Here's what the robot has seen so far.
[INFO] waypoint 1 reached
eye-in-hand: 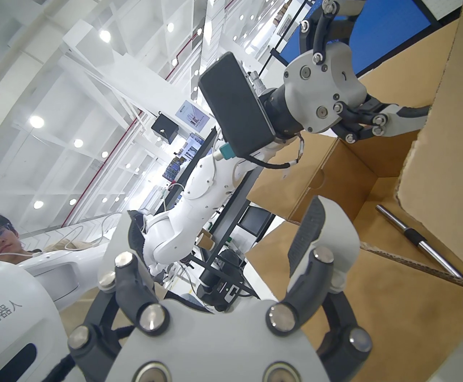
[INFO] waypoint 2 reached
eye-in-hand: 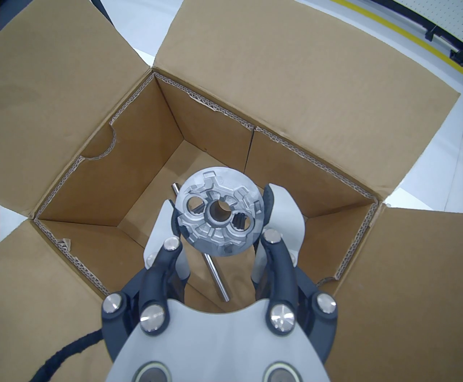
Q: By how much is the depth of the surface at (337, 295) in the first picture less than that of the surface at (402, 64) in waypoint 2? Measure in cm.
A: 6.2 centimeters.
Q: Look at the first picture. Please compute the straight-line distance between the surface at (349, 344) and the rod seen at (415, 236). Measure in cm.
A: 35.3 centimeters.
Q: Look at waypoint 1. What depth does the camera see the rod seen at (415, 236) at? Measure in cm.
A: 27.7 centimeters.
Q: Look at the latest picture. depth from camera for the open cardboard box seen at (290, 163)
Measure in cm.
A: 19.9 centimeters.
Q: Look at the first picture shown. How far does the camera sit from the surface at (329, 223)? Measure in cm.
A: 7.8 centimeters.
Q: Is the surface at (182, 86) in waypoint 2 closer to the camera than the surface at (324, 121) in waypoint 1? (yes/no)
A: No.
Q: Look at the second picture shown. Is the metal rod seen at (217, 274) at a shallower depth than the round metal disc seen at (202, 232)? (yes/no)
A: No.
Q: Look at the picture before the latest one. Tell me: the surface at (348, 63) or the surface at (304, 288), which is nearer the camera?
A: The surface at (304, 288).
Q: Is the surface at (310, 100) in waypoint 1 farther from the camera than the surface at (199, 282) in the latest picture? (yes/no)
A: No.
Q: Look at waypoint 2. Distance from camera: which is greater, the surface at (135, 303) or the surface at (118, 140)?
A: The surface at (118, 140).
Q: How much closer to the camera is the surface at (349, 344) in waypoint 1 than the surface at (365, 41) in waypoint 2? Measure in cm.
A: 8.4 centimeters.
